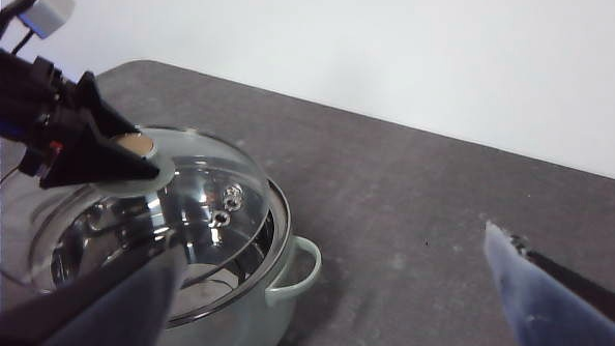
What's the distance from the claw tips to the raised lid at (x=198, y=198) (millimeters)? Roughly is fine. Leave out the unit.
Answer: 425
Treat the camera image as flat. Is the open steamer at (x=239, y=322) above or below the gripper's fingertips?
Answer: below
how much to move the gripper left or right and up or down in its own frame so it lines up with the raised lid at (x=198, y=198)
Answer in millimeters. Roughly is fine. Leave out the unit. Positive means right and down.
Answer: (-159, 165)
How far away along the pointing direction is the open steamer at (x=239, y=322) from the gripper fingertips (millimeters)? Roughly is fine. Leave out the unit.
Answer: 202
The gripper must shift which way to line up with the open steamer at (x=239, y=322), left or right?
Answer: left
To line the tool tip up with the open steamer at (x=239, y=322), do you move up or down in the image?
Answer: down
